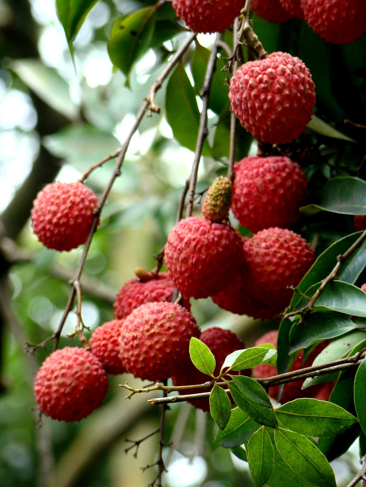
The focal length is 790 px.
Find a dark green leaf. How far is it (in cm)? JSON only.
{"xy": [314, 418], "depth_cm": 25.8}
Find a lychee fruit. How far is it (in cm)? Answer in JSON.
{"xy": [273, 98], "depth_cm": 29.1}
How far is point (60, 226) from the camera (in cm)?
35.1
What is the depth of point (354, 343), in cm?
29.5
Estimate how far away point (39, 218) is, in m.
0.356
